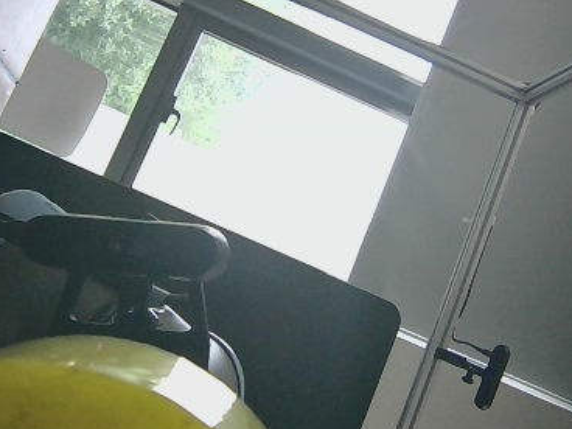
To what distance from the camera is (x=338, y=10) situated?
139.1 cm

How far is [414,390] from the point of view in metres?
1.384

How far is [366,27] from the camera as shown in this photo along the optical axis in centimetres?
139.9

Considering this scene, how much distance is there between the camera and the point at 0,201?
48.0 centimetres

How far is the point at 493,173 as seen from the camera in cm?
141.7

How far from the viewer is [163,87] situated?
2635mm

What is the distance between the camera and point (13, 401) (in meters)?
0.163
